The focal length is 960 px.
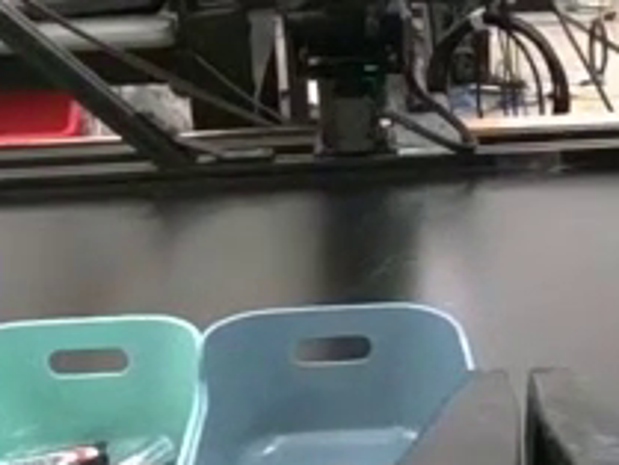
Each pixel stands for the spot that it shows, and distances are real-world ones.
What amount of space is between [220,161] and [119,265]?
186mm

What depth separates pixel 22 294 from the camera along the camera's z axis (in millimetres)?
599

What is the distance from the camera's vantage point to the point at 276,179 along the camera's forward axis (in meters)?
0.787

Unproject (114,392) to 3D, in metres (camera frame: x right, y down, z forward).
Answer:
(-0.091, 0.076, 0.468)

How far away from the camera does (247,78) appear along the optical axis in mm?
1090

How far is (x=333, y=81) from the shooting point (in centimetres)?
74.7

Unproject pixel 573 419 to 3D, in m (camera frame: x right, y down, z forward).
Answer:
(0.025, 0.017, 0.087)

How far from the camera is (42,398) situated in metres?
0.467

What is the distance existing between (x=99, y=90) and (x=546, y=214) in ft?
1.259

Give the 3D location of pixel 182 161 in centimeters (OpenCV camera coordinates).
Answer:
(-10.2, -5.8, 80.8)

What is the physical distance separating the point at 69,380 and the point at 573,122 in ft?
1.690

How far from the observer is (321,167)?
787 millimetres

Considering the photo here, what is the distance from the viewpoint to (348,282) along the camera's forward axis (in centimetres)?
58.5

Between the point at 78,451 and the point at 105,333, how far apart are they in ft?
0.199

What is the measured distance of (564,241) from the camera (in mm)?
624

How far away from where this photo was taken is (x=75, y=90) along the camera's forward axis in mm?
820

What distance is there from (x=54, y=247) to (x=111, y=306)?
11.7cm
